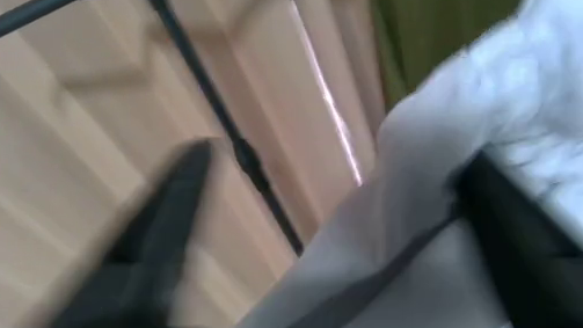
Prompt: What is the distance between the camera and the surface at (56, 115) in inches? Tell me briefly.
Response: From the lens, the surface at (56, 115) is about 26.8 inches away.

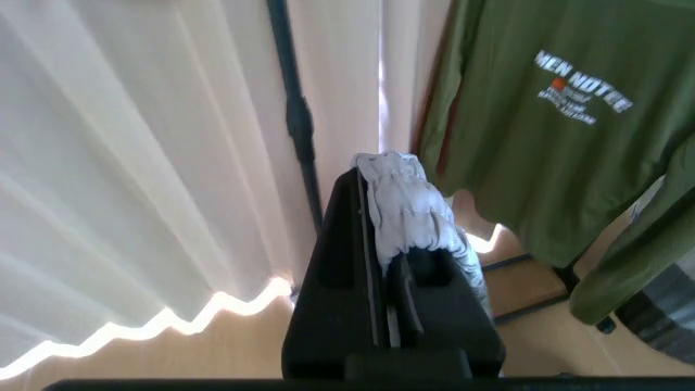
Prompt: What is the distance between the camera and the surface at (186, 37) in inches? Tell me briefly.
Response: From the lens, the surface at (186, 37) is about 21.0 inches away.

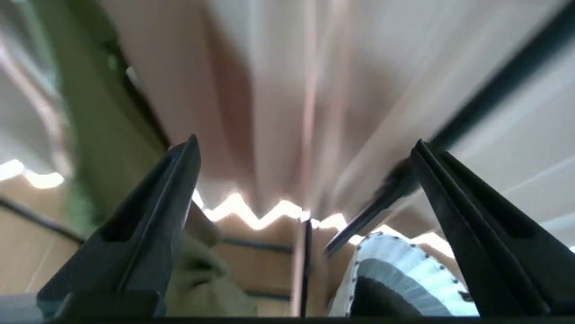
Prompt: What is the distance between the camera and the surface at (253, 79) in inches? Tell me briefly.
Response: From the lens, the surface at (253, 79) is about 19.8 inches away.

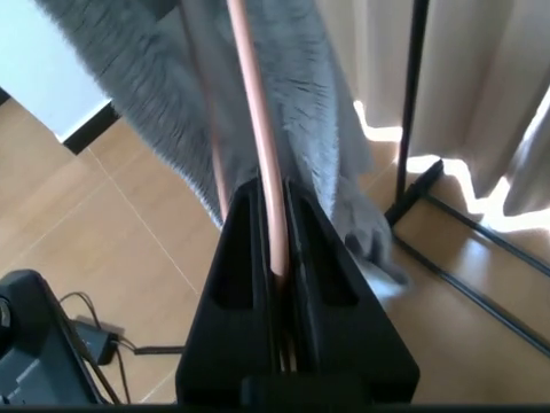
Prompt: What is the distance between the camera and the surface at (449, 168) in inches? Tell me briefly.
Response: From the lens, the surface at (449, 168) is about 41.6 inches away.

